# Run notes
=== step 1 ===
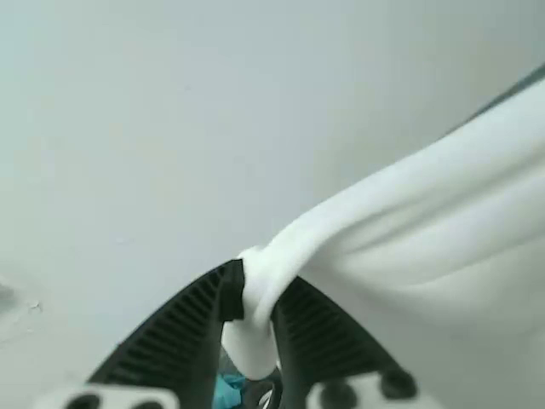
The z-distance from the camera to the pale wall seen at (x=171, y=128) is 19.8 inches.
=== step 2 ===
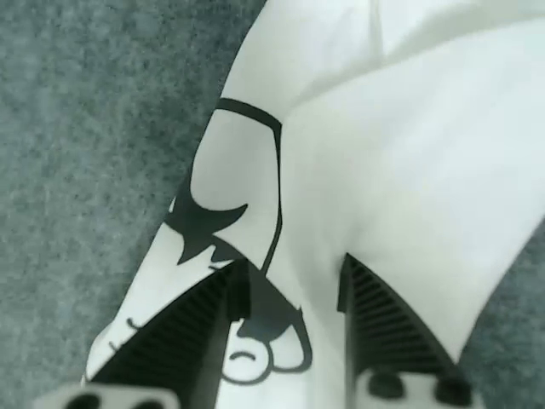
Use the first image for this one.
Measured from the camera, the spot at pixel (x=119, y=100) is 18.4 inches away.
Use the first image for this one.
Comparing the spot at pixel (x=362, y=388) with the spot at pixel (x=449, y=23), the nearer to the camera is the spot at pixel (x=362, y=388).
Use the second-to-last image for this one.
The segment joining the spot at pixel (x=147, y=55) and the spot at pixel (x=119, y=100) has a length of 2.6 inches.
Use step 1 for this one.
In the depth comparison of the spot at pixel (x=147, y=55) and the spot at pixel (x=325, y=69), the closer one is the spot at pixel (x=147, y=55).
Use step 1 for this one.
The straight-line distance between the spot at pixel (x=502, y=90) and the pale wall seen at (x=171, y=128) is 17.2 inches.
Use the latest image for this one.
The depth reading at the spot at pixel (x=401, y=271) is 5.1 inches.
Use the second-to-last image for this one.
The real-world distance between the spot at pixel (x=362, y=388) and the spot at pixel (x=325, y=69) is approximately 19.5 inches.
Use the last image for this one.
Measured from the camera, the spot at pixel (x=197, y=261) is 5.6 inches away.
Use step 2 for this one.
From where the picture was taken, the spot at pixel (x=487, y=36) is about 4.8 inches away.
